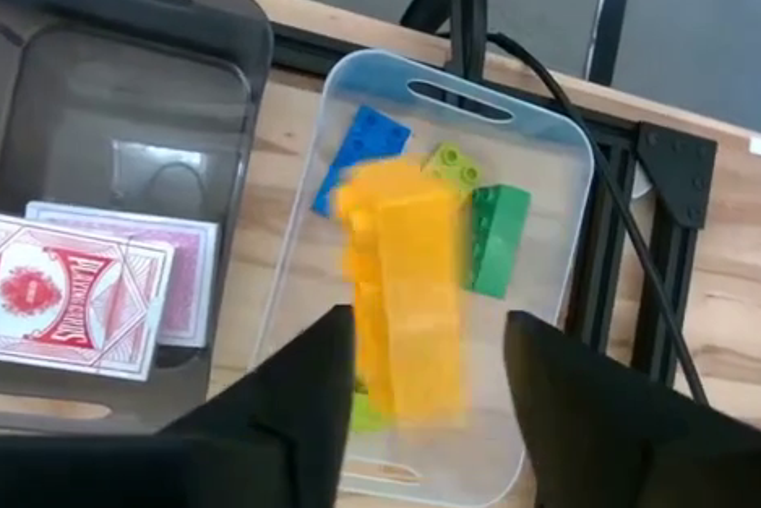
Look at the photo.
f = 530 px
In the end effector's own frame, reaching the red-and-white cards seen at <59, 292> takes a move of 16.0 centimeters left, 5.3 centimeters down and 12.2 centimeters forward.
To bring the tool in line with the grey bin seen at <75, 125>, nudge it left.
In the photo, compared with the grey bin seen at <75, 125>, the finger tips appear lower.
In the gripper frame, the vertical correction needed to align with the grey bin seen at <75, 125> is 1.4 centimeters up.
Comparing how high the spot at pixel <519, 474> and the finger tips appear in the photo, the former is lower.
